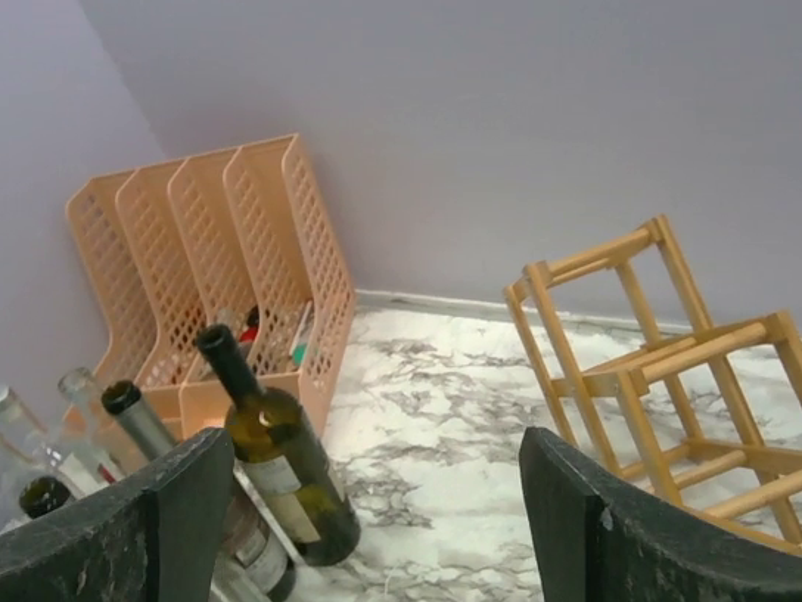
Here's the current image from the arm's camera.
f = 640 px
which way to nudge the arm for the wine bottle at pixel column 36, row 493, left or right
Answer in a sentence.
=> For the wine bottle at pixel column 36, row 493, it's left.
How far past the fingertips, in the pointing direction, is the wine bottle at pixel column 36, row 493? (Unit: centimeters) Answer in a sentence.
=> I'd say 12.0 cm.
